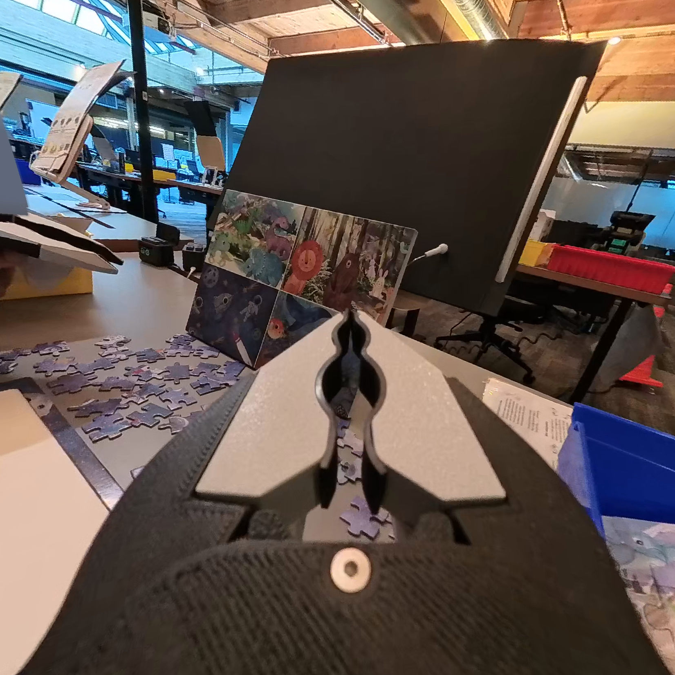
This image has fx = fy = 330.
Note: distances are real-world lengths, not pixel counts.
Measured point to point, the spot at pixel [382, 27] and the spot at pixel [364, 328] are 639 cm apart.
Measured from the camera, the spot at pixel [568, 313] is 366 cm away.
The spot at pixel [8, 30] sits 475 cm from the camera.
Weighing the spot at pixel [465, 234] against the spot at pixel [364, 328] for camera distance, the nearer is the spot at pixel [364, 328].
